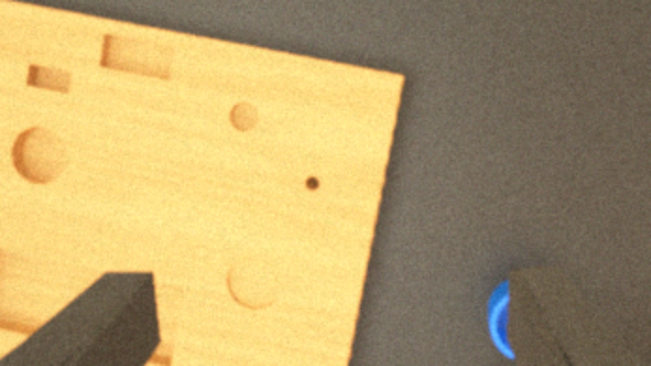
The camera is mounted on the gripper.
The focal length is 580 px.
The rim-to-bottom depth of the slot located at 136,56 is 0.7 cm.
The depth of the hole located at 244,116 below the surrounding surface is 0.5 cm.
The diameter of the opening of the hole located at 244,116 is 1.5 cm.
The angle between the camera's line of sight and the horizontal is 77°.
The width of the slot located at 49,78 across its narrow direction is 1.1 cm.
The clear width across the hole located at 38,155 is 2.9 cm.
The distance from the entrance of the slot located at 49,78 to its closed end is 0.8 cm.
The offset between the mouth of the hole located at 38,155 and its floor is 0.8 cm.
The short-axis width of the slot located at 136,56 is 1.6 cm.
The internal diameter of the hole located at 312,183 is 0.7 cm.
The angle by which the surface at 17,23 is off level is 0°.
